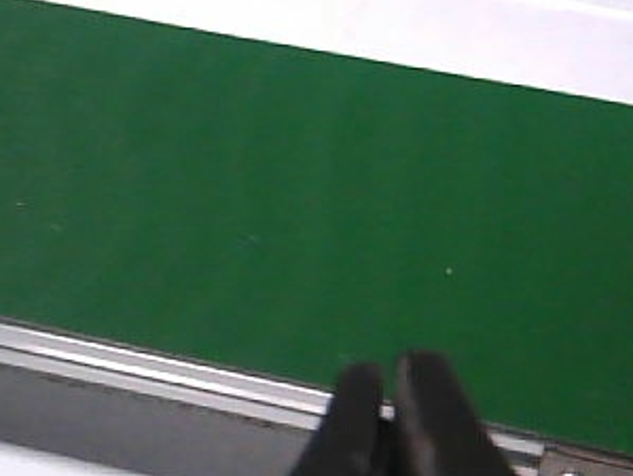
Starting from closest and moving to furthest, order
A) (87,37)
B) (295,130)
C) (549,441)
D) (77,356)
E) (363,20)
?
(549,441), (77,356), (295,130), (87,37), (363,20)

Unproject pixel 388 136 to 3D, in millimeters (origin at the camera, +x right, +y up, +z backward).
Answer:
(26, 36, -369)

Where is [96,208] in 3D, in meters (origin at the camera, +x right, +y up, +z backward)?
(-0.072, 0.010, -0.346)

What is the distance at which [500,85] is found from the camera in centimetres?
38.7

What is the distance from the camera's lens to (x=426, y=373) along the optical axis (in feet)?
0.356

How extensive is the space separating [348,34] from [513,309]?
240 millimetres

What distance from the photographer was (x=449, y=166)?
36.0cm

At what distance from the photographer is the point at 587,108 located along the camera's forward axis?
0.380m

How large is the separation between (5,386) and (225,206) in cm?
8.7

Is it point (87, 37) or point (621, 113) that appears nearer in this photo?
point (621, 113)

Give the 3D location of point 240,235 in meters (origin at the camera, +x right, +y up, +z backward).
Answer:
(-0.024, 0.001, -0.338)

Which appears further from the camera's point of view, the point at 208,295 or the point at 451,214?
the point at 451,214

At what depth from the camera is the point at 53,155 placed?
14.23 inches

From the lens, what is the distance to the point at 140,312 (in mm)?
319

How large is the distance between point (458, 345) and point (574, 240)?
0.193 feet

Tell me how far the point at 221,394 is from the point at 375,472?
0.224 m

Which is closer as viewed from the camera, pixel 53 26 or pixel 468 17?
pixel 53 26

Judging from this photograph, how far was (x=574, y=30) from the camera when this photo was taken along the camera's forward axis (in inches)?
20.56

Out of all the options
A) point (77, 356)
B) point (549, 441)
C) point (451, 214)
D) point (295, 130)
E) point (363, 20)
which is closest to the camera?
point (549, 441)

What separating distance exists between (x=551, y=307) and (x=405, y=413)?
229mm

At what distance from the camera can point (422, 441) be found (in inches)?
3.66

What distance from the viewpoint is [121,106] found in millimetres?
379

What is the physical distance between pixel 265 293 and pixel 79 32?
0.149 meters
